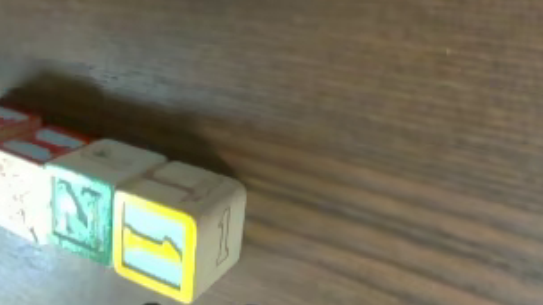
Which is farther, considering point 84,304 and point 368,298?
point 84,304

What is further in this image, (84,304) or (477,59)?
(84,304)

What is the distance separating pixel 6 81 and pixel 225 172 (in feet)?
0.34

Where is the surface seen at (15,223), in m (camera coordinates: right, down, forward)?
(-0.090, 0.025, 0.196)

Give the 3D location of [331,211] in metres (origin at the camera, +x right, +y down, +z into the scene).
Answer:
(0.017, 0.017, 0.177)

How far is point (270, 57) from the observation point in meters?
0.17

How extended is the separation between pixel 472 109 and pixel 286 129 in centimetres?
5.2

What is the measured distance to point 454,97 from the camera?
153 mm

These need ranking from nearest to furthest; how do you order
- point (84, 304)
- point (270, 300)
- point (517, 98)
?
point (517, 98)
point (270, 300)
point (84, 304)

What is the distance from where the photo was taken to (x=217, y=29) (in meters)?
0.18

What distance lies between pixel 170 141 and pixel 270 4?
0.06 m

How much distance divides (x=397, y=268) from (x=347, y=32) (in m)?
0.07

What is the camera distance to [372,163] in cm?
16.8

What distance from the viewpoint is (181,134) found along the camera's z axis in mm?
193

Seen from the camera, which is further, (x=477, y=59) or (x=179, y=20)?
(x=179, y=20)

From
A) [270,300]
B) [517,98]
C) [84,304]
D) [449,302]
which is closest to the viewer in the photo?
[517,98]

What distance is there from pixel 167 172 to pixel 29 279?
113mm

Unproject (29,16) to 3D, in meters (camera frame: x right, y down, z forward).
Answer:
(-0.092, -0.051, 0.208)

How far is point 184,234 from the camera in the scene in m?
0.16

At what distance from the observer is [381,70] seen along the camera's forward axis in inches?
6.24

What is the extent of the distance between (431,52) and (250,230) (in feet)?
0.26

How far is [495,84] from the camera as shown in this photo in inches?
5.84

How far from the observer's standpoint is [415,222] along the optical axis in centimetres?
16.7
